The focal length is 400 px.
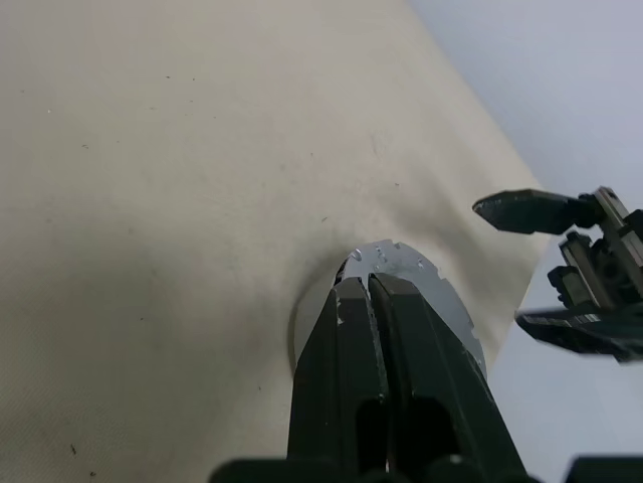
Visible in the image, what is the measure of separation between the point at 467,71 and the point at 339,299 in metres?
0.63

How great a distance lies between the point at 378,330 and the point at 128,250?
10.1 centimetres

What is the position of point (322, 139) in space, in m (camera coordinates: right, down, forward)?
(0.000, -0.067, 0.254)

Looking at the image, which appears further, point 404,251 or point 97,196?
point 404,251

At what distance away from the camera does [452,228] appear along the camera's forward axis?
0.32 meters

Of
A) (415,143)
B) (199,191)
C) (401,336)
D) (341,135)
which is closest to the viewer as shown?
(401,336)

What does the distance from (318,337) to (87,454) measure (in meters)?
0.08

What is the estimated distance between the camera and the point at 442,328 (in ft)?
0.24

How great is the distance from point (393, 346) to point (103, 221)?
11.4 centimetres

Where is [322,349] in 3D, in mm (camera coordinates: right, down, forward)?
(0, 18, 70)

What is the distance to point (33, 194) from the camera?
0.412 feet

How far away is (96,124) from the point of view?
0.497 feet

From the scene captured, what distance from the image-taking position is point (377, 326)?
76 millimetres

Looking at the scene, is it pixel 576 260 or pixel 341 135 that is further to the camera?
pixel 341 135

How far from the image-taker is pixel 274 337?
0.16m

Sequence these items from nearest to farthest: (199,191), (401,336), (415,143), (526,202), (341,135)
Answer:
(401,336) → (199,191) → (526,202) → (341,135) → (415,143)

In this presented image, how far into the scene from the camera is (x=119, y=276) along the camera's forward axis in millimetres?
133

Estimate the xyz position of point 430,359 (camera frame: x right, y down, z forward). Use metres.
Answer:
(0.018, 0.019, 0.065)

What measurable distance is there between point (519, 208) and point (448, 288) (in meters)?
0.06

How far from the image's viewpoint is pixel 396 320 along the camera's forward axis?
7.3 centimetres

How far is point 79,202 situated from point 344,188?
0.489 ft

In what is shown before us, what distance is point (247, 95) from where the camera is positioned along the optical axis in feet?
0.73

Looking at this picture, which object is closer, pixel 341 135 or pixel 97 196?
pixel 97 196
